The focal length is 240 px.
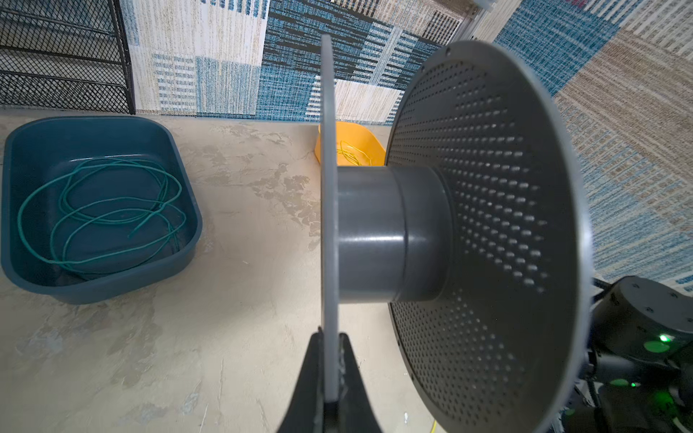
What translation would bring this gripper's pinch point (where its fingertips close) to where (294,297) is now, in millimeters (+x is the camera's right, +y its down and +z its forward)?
(-56, 73, 270)

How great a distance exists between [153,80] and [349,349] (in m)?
0.582

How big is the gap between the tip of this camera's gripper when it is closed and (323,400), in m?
0.029

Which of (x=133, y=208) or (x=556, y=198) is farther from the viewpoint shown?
(x=133, y=208)

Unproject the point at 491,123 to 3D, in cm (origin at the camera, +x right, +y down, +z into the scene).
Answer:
(5.8, -2.9, 8.8)

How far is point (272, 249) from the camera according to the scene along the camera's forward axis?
1.302 feet

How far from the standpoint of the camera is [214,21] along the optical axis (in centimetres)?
44.3

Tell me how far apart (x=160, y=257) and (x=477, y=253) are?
368 millimetres

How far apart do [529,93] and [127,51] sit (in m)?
0.543

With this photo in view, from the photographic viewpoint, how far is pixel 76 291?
229 mm

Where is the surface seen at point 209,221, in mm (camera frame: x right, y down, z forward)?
(-194, 19, 385)

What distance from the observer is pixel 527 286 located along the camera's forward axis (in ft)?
0.242

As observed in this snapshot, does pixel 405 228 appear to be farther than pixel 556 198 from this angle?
Yes

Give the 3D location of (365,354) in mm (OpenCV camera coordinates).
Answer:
(48, 198, 353)

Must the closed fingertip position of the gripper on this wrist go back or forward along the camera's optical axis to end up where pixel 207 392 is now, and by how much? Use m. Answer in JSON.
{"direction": "forward", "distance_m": 0.172}

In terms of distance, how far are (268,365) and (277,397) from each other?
0.034 metres

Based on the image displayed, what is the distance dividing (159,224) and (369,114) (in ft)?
2.185

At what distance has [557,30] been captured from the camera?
557 mm

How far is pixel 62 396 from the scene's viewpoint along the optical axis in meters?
0.227

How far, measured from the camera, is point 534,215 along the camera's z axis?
0.236 feet

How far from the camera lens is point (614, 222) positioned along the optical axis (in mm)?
527

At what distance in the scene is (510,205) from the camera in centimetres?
8.0

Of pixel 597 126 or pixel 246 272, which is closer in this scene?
pixel 246 272

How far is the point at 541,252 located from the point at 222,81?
60.4cm

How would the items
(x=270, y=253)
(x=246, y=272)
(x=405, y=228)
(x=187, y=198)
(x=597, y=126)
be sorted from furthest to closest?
(x=597, y=126)
(x=270, y=253)
(x=246, y=272)
(x=187, y=198)
(x=405, y=228)

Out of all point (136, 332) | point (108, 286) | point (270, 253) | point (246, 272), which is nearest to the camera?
point (108, 286)

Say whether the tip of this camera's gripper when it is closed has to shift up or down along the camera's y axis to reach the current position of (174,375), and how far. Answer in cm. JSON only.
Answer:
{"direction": "down", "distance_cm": 11.9}
